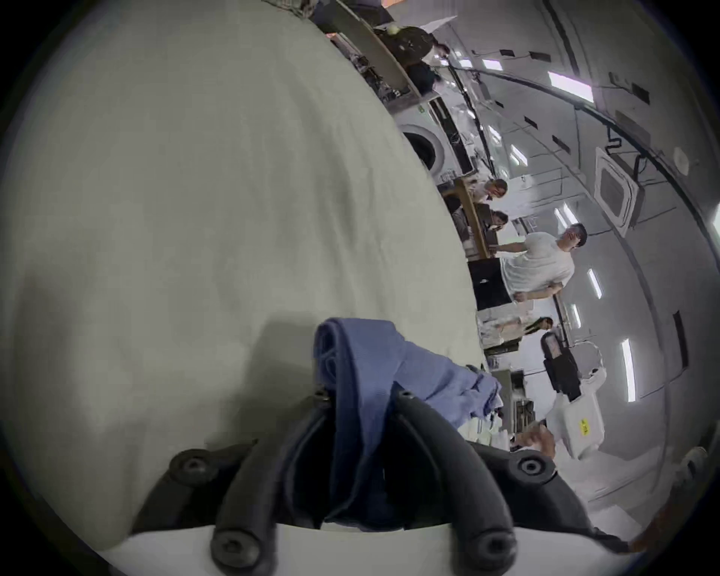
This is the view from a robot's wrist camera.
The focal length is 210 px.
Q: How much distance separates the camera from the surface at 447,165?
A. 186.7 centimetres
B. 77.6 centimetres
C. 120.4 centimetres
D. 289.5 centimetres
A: C. 120.4 centimetres
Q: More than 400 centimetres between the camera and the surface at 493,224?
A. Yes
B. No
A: B. No
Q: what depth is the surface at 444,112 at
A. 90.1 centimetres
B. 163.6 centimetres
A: A. 90.1 centimetres
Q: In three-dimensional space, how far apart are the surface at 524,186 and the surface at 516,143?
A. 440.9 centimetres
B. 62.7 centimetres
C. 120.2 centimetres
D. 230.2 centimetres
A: D. 230.2 centimetres
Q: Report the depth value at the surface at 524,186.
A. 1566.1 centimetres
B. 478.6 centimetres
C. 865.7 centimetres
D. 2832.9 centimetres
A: B. 478.6 centimetres
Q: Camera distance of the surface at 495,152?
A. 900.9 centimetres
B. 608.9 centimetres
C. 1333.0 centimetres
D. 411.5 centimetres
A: B. 608.9 centimetres
